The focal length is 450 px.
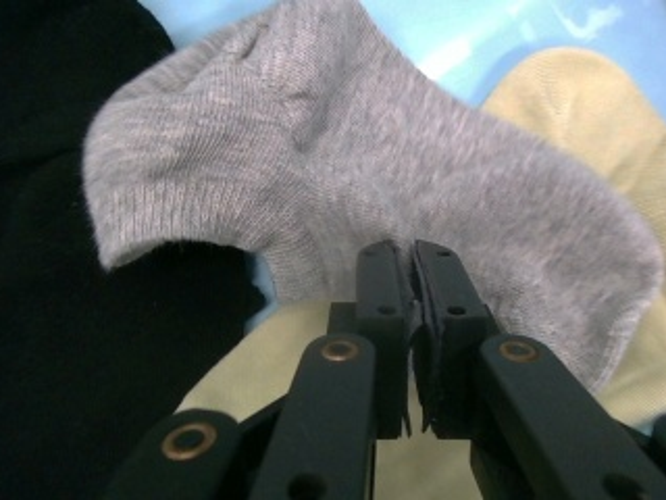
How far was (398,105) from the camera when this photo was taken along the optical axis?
0.114 meters

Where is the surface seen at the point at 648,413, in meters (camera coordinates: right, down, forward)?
(0.087, 0.045, 0.118)

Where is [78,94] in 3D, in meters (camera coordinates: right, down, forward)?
(-0.065, -0.039, 0.118)

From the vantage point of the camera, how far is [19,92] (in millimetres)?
118

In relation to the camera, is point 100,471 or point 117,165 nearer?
point 117,165

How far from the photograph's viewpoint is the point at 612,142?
130mm

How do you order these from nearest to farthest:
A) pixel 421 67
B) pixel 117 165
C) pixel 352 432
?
pixel 352 432, pixel 117 165, pixel 421 67

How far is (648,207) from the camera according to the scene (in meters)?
0.118

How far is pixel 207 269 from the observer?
0.125 metres

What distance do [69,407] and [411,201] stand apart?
103 millimetres

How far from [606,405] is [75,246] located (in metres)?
0.144

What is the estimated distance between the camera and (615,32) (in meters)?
0.138

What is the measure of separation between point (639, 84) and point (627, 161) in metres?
0.029

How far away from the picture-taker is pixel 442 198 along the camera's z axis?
107 mm

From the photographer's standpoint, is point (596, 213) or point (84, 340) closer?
point (596, 213)

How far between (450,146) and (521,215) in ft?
0.080

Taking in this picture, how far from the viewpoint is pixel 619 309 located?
3.64 inches

